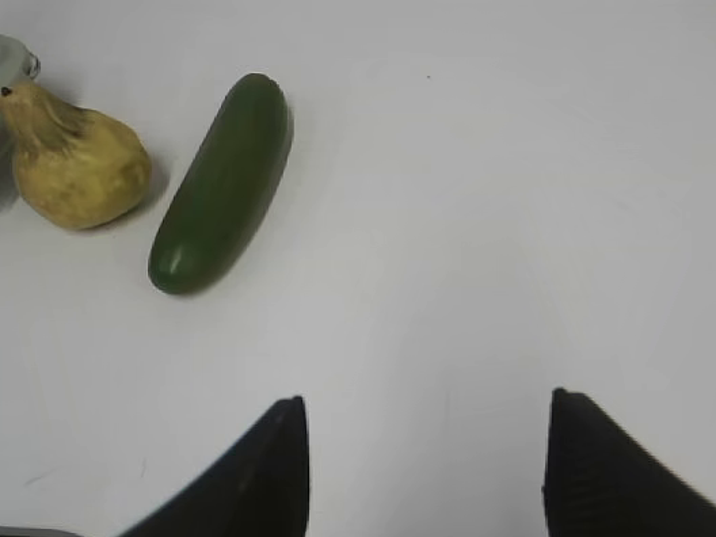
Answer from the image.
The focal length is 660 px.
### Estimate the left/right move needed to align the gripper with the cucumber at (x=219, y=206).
Left by 11.8 centimeters

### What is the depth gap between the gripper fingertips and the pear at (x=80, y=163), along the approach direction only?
28.3 centimeters

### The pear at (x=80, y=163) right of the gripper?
No

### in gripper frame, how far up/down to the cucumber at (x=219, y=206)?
Down by 3.9 centimeters

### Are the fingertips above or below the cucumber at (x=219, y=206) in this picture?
Below

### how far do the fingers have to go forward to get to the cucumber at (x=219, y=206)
28.5 centimeters

